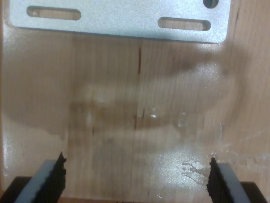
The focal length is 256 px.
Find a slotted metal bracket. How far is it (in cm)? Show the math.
Location: (118, 19)
Edge pixels: (10, 21), (228, 21)
Apparent size = 228 - 10 = 218 px
Actual size ≈ 12.8 cm
Depth = focal length · actual size / apparent size = 256 · 12.8 / 218 = 15.0 cm
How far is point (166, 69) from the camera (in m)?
0.164
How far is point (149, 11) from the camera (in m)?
0.152
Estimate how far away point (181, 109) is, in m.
0.171
